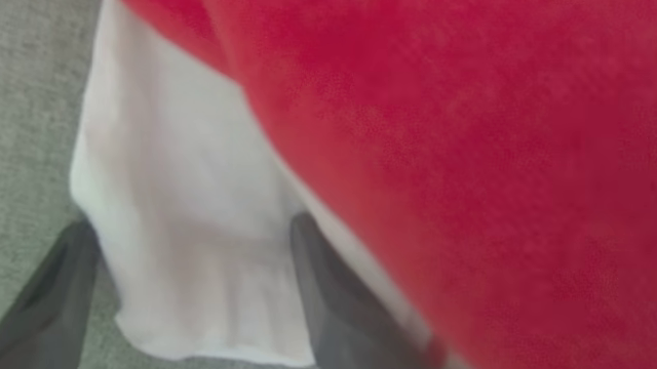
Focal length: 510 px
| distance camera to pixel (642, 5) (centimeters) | 8.5 |
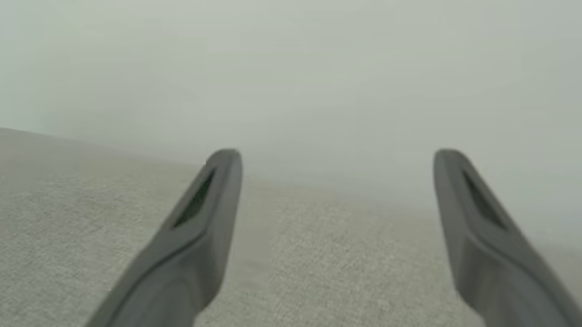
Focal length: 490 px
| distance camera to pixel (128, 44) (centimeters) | 64.9 |
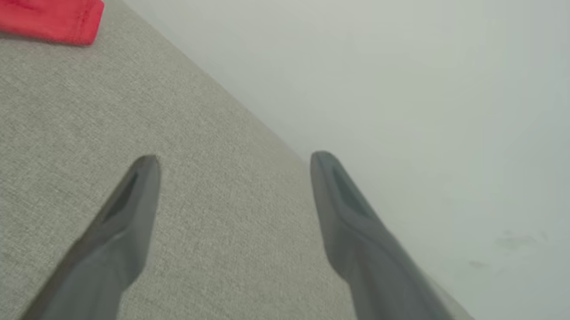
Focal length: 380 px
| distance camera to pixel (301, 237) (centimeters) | 37.6 |
